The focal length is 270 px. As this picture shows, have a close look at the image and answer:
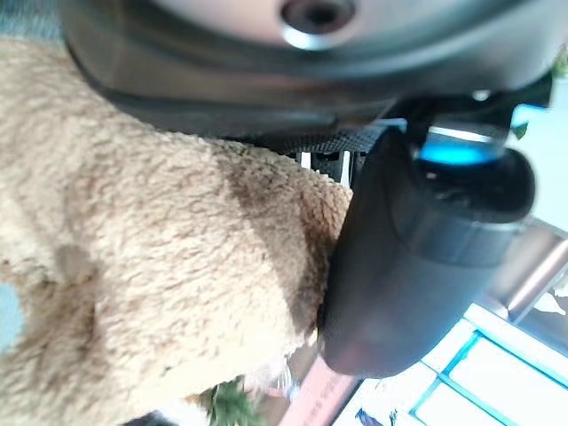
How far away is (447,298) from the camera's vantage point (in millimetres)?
65

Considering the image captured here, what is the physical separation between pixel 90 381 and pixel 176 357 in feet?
0.061

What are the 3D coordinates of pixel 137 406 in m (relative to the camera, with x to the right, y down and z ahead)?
(-0.039, 0.045, 0.066)

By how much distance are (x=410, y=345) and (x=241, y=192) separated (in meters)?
0.067

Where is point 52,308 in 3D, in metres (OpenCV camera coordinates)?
(-0.061, 0.021, 0.067)

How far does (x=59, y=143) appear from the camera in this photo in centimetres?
6.1

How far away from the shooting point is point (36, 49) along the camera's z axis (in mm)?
60

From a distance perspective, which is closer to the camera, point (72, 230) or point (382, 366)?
point (72, 230)

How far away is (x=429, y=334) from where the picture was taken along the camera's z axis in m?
0.075

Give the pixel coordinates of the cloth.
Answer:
[134, 265]

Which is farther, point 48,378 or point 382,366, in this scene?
point 382,366

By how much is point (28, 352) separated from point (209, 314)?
4.1 centimetres

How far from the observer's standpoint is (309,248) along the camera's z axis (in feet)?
0.275

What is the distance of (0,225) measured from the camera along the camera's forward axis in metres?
0.062

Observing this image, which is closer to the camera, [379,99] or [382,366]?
[379,99]

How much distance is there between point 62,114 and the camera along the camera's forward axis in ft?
0.200

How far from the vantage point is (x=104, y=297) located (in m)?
0.067

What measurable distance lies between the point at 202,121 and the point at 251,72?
0.065ft
